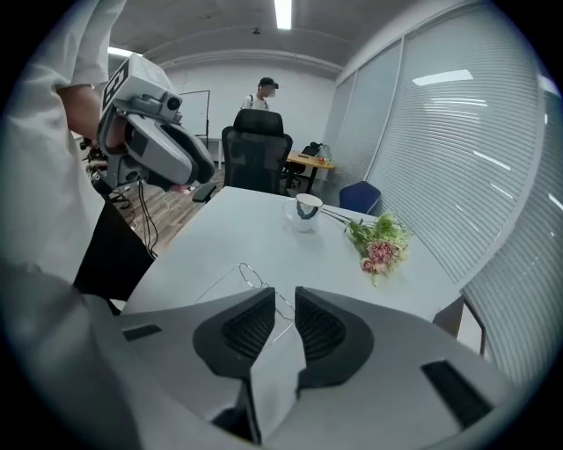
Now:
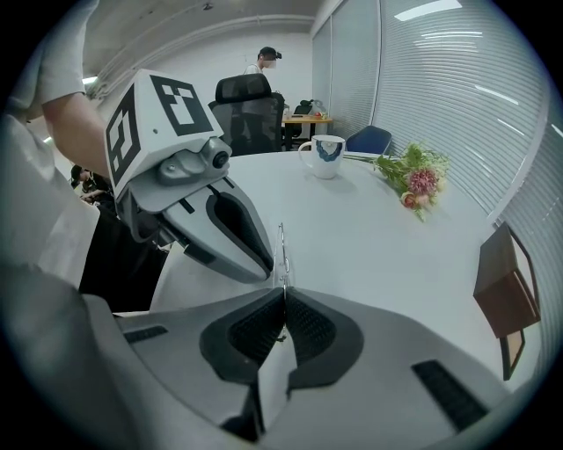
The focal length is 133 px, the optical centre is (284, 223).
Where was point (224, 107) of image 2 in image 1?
[239, 135]
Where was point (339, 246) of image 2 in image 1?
[287, 295]
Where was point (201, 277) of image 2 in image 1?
[174, 290]
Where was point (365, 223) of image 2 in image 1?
[318, 280]
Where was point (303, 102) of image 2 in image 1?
[312, 144]
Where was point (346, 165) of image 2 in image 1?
[323, 221]
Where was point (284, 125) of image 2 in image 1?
[289, 161]
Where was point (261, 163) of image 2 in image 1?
[252, 201]
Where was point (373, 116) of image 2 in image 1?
[370, 171]
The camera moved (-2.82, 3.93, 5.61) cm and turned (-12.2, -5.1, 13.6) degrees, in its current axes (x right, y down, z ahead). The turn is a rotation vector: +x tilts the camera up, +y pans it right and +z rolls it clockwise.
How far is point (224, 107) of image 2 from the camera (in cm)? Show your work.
In image 1: (239, 135)
Lens distortion: too large to triangulate
Depth ≈ 64.2 cm
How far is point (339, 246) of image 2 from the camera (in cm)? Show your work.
In image 1: (287, 295)
Lens distortion: small
With the camera's turn undone = (287, 295) rotated by (12.2, 5.1, -13.6) degrees = (311, 259)
Disparity in x = 311 - 339 = -28 px
Pixels from centre = 311 - 284 = 27 px
Depth = (focal length × move right - pixels from centre × move ahead) / disparity = (133 × (-2.82) - 27 × 5.61) / (-28) = (-375.06 - 151.47) / (-28) = -526.53 / (-28) = 18.8 cm
